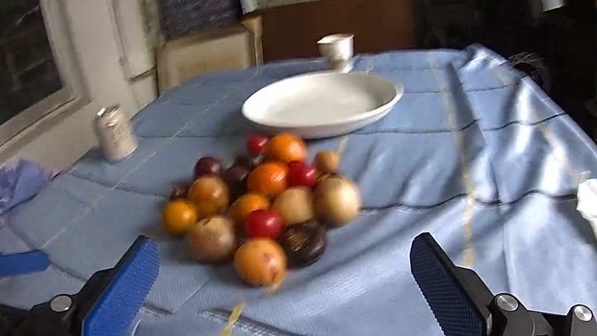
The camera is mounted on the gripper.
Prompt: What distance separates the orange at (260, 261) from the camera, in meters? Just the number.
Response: 0.228

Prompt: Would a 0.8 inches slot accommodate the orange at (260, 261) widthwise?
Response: no

